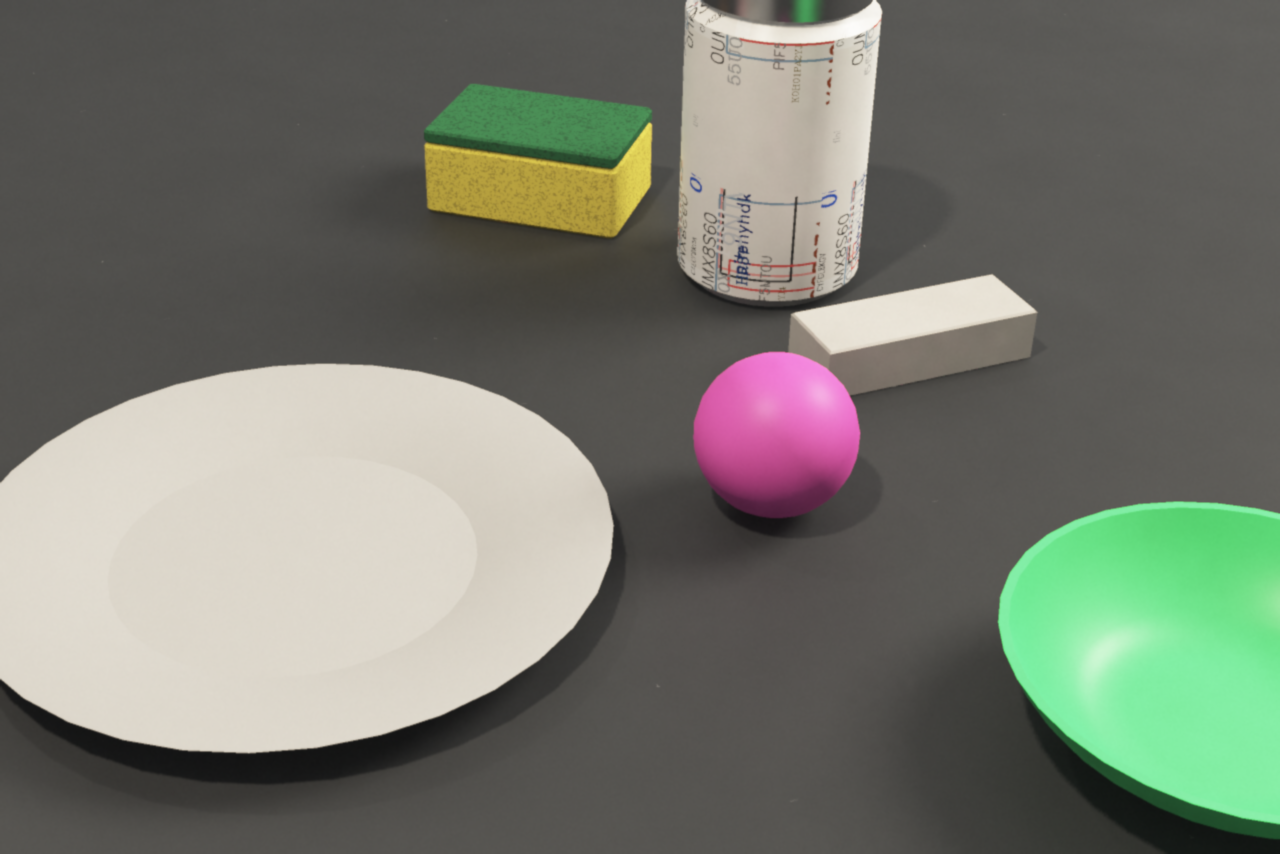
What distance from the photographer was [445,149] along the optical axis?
0.804 m

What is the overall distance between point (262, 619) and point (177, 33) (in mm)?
532

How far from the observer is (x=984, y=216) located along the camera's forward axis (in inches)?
32.72

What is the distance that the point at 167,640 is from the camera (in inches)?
22.15

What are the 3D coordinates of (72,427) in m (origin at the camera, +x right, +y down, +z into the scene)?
(-0.210, 0.000, 0.670)

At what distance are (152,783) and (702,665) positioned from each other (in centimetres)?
16.7

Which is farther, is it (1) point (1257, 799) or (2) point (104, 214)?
(2) point (104, 214)

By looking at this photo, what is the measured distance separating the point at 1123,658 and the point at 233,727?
27.1cm

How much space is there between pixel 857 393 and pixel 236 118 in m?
0.382

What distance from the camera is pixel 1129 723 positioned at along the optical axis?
1.768 feet

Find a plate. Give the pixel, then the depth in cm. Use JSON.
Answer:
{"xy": [293, 557], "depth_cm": 59.9}

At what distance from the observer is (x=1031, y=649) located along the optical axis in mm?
541

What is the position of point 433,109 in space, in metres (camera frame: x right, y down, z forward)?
(-0.105, -0.162, 0.923)

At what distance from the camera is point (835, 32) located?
2.270 ft

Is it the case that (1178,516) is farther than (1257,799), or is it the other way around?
(1178,516)

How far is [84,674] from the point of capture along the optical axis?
1.760 feet

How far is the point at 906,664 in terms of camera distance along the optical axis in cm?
56.6

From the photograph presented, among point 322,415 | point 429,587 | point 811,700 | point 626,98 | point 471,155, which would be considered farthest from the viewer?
point 626,98

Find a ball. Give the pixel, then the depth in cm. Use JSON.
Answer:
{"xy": [776, 435], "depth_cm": 59.3}
